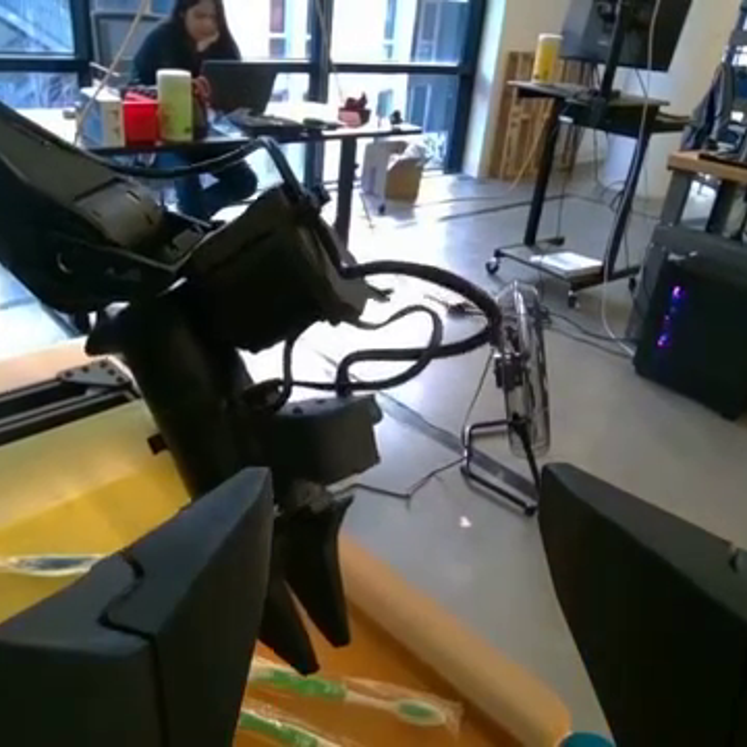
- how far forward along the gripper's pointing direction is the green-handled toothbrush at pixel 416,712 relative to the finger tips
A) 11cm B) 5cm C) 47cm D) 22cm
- D) 22cm
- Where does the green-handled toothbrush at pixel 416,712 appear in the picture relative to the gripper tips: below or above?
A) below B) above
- A) below
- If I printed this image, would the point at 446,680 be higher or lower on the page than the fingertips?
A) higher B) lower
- B) lower
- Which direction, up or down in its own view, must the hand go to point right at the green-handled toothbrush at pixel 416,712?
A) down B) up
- A) down
